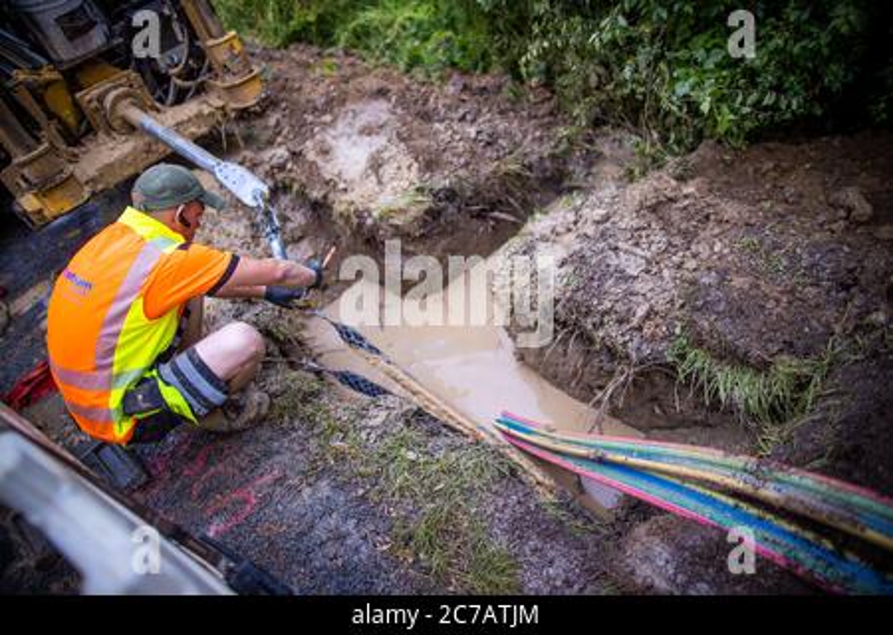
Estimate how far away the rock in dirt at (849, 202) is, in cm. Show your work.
Edge pixels: (838, 189), (869, 220)
Physical span: about 20.7 cm
Apparent span = sqrt((869 - 838)^2 + (220 - 189)^2) = 44 px
Focal length: about 630 px
Distance = focal length * physical span / apparent span = 630 * 20.7 / 44 = 296.4 cm
